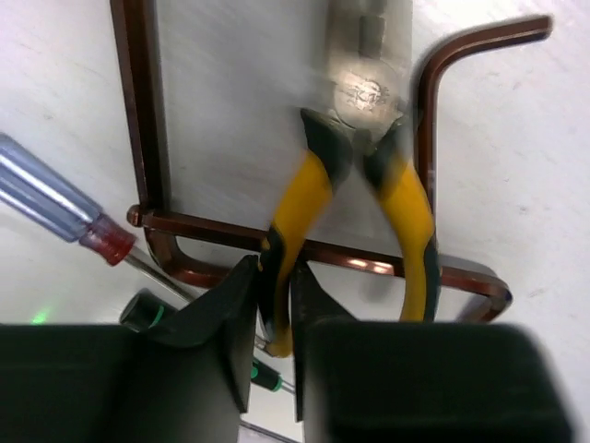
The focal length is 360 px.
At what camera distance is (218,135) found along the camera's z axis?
0.127 m

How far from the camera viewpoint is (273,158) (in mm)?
131

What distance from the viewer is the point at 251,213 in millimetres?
147

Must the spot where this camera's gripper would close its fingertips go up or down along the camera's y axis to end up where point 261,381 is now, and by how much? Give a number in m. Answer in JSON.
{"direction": "down", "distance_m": 0.073}

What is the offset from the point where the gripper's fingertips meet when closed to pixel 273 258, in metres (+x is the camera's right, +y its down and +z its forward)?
(0.000, -0.005, -0.028)

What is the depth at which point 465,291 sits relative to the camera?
0.534 feet

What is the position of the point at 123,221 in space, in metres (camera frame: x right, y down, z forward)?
(-0.070, -0.002, 0.155)

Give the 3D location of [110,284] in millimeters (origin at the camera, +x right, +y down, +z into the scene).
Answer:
(-89, 30, 181)

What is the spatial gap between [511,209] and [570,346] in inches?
3.87

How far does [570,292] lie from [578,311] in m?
0.015

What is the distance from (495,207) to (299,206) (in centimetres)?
7.9

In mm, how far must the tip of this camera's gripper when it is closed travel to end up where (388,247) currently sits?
48

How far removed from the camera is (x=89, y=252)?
0.168 m

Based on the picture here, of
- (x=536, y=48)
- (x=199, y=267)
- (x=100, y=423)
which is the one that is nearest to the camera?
(x=100, y=423)

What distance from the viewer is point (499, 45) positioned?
0.330ft

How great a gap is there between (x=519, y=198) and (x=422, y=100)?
0.185ft

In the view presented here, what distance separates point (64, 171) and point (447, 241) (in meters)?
0.156

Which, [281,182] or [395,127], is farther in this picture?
[281,182]

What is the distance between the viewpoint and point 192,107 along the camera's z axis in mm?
122

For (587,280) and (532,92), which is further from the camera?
(587,280)

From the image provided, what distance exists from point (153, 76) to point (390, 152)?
0.077 m

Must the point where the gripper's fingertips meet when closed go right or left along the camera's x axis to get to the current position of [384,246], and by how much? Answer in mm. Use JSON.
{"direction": "right", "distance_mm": 46}

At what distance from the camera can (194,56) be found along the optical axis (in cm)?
11.2

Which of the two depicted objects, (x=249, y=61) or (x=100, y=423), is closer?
(x=100, y=423)

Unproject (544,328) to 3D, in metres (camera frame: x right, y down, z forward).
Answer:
(0.124, 0.050, 0.173)

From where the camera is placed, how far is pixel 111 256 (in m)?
0.154

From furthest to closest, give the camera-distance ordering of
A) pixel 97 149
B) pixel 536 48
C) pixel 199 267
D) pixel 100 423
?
pixel 199 267 > pixel 97 149 > pixel 536 48 > pixel 100 423
